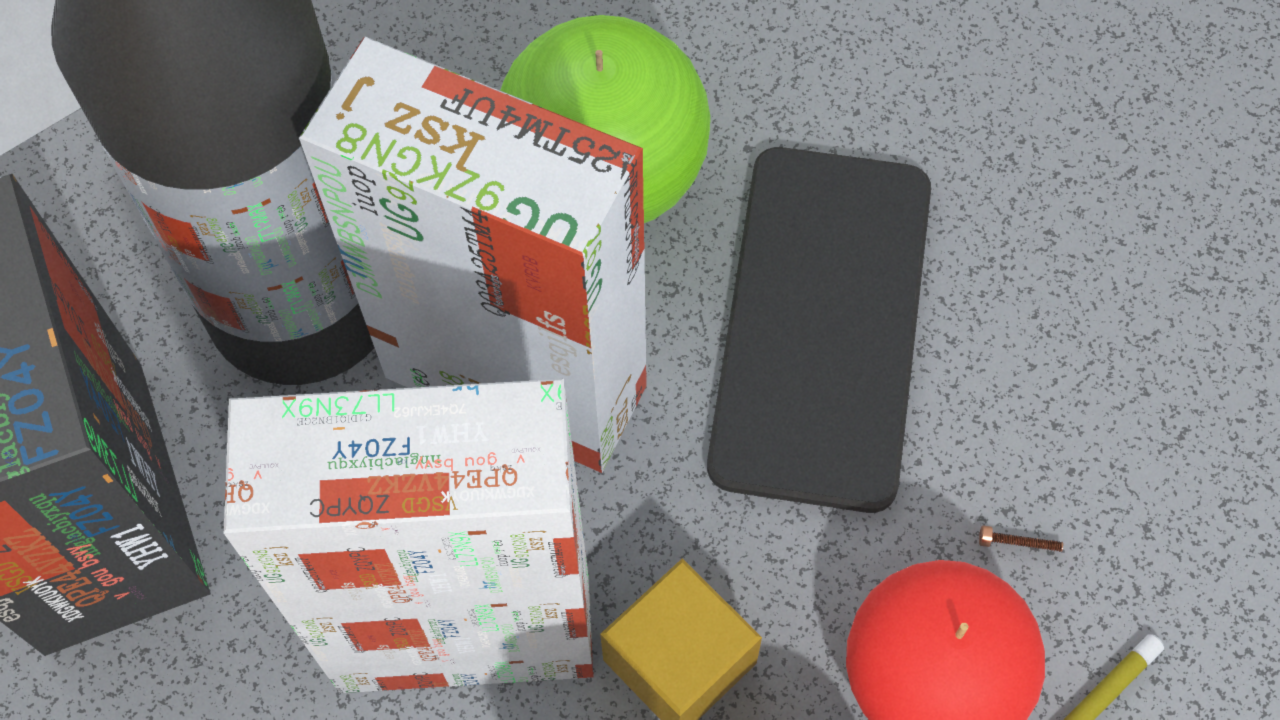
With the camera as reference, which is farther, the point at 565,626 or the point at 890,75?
the point at 890,75

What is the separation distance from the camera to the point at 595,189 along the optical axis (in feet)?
1.615

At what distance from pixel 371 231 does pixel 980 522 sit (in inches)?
9.91

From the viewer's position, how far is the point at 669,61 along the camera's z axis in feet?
2.091

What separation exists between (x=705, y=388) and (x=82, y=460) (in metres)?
0.247

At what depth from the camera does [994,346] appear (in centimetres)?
66.4

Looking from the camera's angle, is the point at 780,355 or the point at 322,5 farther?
the point at 322,5

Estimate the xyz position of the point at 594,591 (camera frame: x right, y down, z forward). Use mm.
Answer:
(-17, 84, 626)

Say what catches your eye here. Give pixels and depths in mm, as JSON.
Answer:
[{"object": "bolt", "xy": [1016, 540], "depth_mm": 627}, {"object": "box", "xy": [417, 531], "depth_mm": 456}]

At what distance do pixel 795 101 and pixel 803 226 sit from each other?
64mm

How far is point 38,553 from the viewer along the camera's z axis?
54.0cm

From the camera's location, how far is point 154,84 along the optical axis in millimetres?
481

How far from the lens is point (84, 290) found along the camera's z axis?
0.590 m

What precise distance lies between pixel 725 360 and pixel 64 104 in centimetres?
116.7

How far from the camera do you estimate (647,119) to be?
62.6 cm

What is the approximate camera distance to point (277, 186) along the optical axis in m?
0.535

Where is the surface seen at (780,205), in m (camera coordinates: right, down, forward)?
(0.056, -0.061, 0.681)
